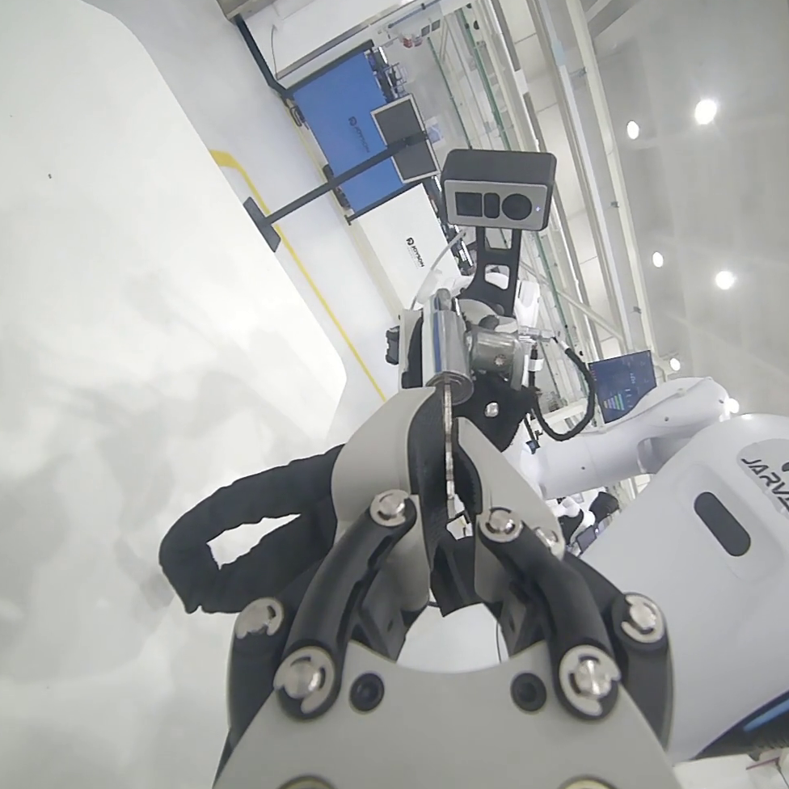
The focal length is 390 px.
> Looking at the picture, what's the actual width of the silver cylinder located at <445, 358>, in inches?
0.7 in
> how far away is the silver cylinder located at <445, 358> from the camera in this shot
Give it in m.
0.152 m
